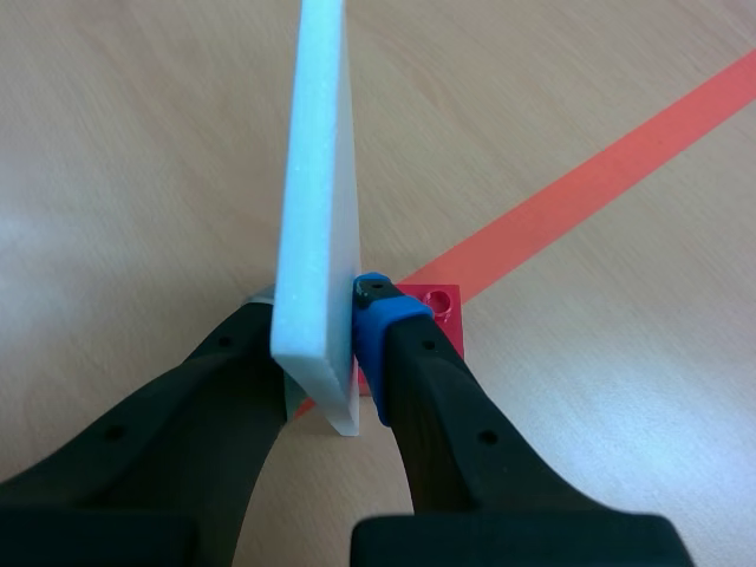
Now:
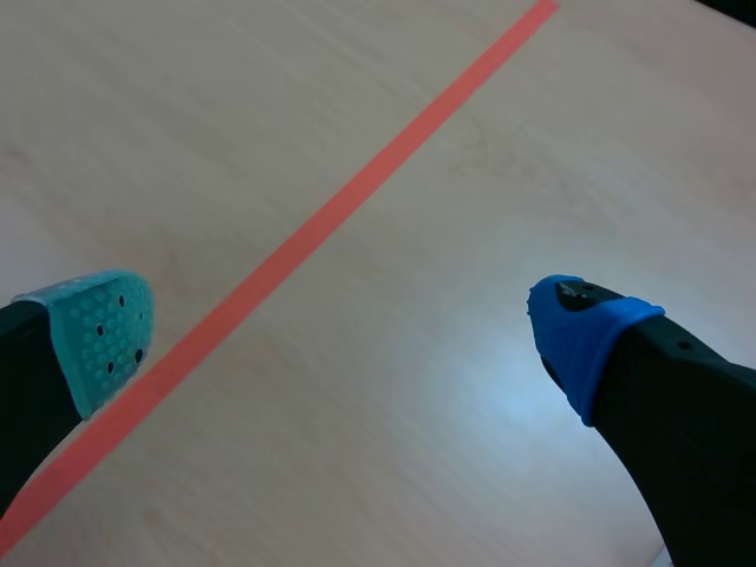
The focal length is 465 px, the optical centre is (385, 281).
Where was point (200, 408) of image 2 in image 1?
[312, 481]
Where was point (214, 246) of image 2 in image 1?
[380, 196]
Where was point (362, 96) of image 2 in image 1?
[636, 19]
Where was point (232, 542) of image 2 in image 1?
out of view
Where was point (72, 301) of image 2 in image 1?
on the gripper
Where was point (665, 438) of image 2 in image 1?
on the gripper
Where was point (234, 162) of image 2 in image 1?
[429, 74]
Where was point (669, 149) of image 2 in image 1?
out of view
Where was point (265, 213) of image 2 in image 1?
[469, 162]
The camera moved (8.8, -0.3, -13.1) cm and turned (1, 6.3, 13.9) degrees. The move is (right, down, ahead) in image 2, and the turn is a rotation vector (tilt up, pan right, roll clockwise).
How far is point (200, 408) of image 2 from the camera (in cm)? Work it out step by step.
In image 1: (312, 481)
Lens distortion: small
With the camera's turn undone = (312, 481) rotated by (-1, -6.3, -13.9) degrees = (311, 513)
Parallax in x = 311 - 200 = 111 px
Pixels from centre = 311 - 385 = -74 px
Depth = (focal length * move right - pixels from centre * move ahead) / parallax = (465 * 8.8 - (-74) * (-13.1)) / 111 = (4092 - 969.4) / 111 = 3122.6 / 111 = 28.1 cm
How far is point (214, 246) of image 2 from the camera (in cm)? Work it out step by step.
In image 1: (380, 196)
Lens distortion: small
With the camera's turn undone = (380, 196) rotated by (-1, -6.3, -13.9) degrees = (310, 213)
Parallax in x = 310 - 214 = 96 px
Pixels from centre = 310 - 385 = -75 px
Depth = (focal length * move right - pixels from centre * move ahead) / parallax = (465 * 8.8 - (-75) * (-13.1)) / 96 = (4092 - 982.5) / 96 = 3109.5 / 96 = 32.4 cm
